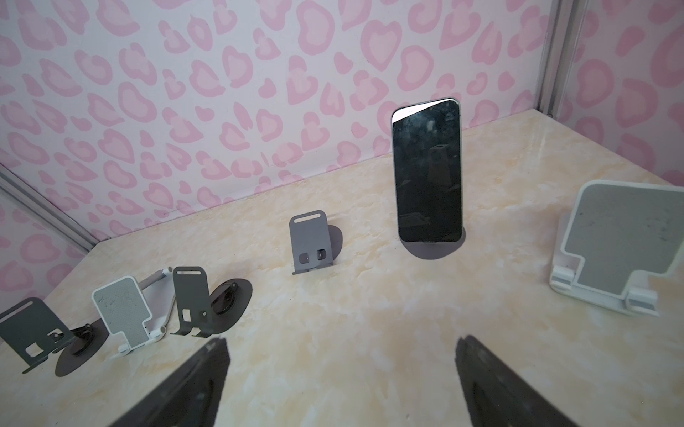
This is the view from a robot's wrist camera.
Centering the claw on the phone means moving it 100 millimeters to the right and 6 millimeters up.
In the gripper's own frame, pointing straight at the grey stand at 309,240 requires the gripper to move down.
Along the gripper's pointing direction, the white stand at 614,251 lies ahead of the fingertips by 104 millimeters.
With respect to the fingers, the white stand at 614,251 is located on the right.
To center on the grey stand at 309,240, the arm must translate left.
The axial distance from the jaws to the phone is 193 millimeters.
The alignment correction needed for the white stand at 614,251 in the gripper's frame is 235 millimeters to the right and 30 millimeters down.
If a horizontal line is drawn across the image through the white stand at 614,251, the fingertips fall below it.
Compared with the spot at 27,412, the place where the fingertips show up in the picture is higher.
